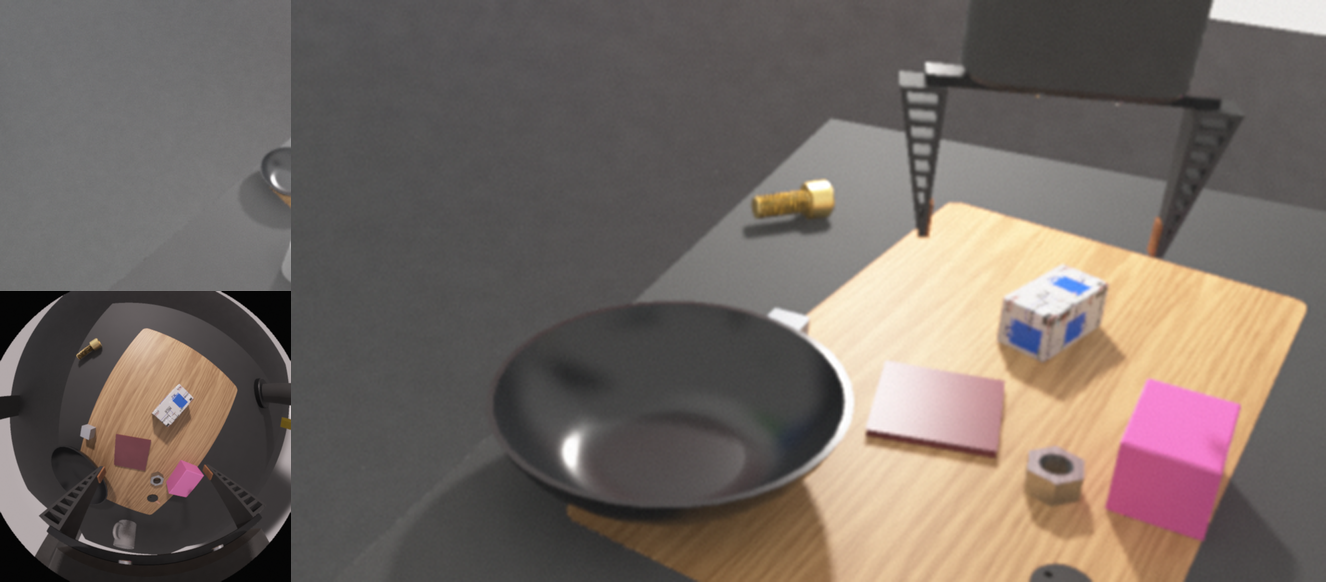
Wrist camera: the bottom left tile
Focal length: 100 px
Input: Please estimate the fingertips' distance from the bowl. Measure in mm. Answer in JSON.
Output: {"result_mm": 224}
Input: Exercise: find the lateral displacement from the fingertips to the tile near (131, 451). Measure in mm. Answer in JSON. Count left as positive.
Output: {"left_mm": 38}
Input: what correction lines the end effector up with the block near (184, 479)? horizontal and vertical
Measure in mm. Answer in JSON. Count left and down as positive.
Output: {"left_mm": -57, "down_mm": 56}
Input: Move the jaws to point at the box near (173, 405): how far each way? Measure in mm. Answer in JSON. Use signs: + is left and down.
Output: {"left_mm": -29, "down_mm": -65}
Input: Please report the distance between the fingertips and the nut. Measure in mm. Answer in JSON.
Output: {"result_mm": 119}
